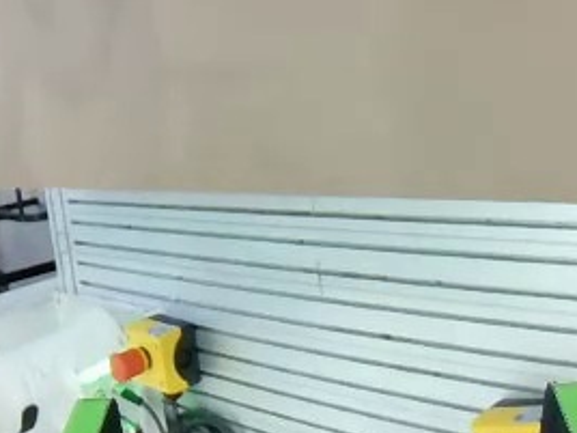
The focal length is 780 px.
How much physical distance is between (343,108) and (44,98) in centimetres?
41.2

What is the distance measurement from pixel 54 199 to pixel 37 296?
299 mm

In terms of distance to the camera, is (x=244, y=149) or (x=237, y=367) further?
(x=237, y=367)

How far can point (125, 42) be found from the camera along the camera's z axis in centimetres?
70.7

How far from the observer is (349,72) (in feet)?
1.791

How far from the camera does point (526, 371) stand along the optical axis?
25.85 inches

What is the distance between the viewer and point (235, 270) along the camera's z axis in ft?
2.893

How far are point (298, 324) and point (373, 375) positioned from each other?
0.104 metres

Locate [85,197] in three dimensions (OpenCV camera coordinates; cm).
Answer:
(-28.4, -2.6, 106.9)

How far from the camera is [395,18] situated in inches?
20.08

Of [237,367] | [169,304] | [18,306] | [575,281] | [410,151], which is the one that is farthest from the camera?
[18,306]

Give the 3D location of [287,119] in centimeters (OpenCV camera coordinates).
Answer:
(-0.1, -7.4, 59.6)

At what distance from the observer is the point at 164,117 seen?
69.2 centimetres

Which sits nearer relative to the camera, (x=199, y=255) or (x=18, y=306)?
(x=199, y=255)

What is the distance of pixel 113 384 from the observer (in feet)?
3.286

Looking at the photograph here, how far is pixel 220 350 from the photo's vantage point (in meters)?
0.934

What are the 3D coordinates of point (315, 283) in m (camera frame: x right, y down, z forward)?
(0.027, 0.069, 0.803)

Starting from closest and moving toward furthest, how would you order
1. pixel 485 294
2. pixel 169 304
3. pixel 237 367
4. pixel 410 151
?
pixel 410 151
pixel 485 294
pixel 237 367
pixel 169 304

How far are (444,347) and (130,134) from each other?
14.06 inches

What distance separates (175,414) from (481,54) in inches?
27.17

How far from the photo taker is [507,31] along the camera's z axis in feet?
1.504

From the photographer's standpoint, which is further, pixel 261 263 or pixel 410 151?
pixel 261 263

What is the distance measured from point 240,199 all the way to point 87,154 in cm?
17.3
